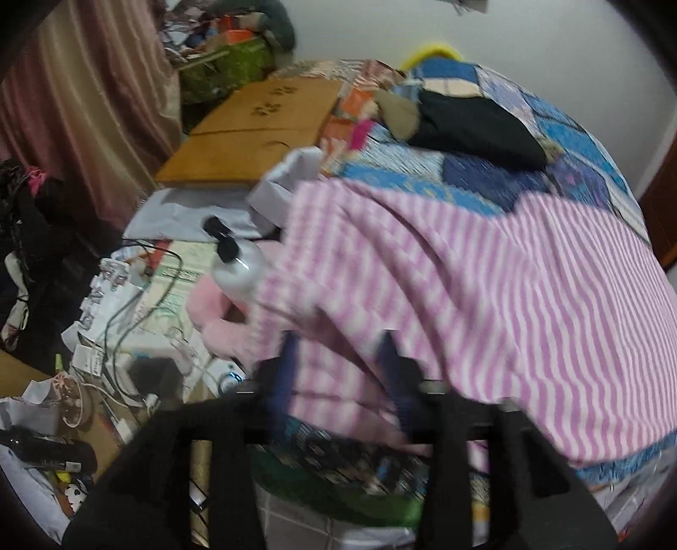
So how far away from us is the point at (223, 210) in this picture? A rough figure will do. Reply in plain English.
Around 459 millimetres.
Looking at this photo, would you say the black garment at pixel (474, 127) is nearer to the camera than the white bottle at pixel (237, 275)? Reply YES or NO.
NO
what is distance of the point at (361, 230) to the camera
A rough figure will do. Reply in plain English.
174 millimetres.
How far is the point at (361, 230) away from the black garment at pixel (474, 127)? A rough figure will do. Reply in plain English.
Straight line: 331 millimetres.
